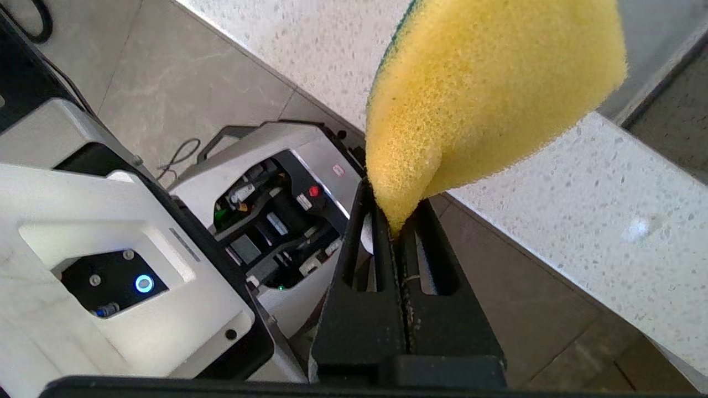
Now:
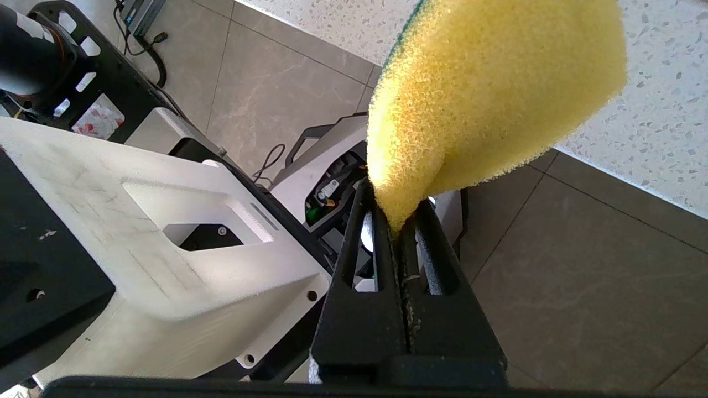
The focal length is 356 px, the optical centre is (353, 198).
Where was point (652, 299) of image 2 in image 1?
[522, 319]
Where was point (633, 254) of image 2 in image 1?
[512, 280]
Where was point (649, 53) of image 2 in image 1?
[579, 159]
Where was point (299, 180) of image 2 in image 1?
[212, 179]
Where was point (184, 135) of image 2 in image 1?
[90, 138]
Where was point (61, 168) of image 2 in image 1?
out of view
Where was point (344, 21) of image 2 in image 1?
[309, 62]
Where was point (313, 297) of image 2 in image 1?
[231, 336]
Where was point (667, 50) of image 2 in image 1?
[592, 159]
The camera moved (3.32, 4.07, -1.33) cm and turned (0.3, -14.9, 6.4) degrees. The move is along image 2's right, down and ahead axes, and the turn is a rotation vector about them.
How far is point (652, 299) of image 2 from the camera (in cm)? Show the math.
Same point in image 1: (522, 319)
Lens distortion: too large to triangulate
Depth ≈ 100.6 cm
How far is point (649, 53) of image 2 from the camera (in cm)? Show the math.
Same point in image 1: (579, 159)
Lens distortion: too large to triangulate
Depth ≈ 21.2 cm
